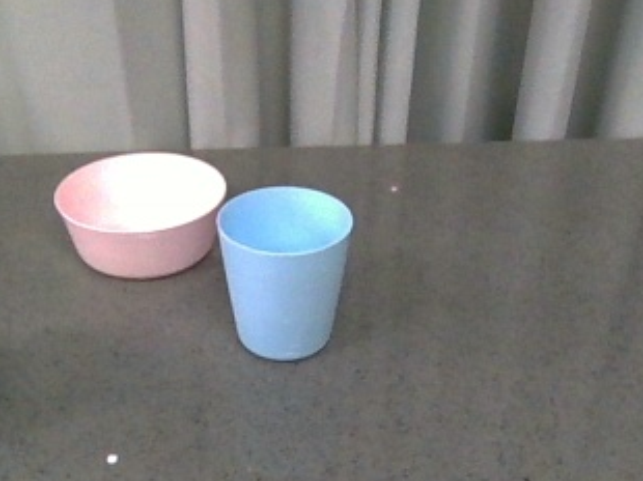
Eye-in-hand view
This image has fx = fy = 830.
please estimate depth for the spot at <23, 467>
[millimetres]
403
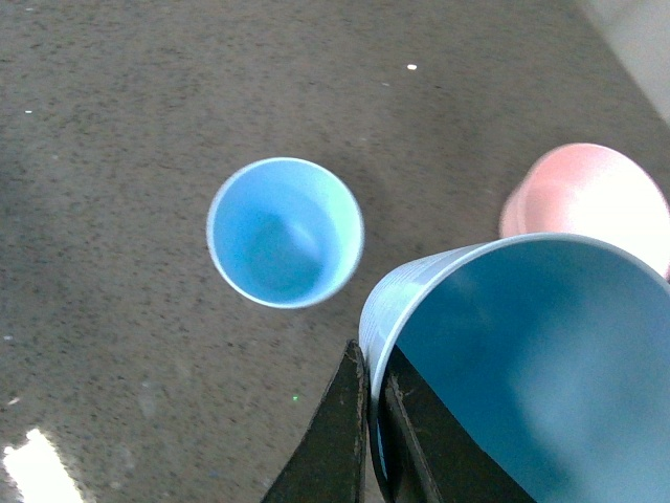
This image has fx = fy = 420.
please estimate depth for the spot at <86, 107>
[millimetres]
279
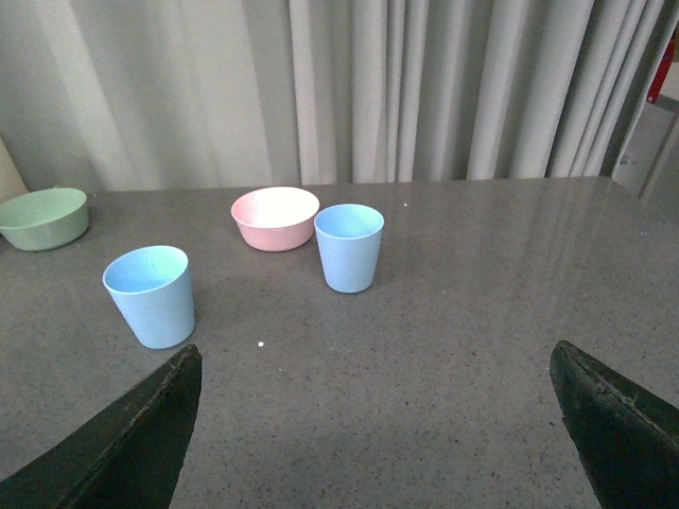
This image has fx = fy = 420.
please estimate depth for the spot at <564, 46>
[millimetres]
618
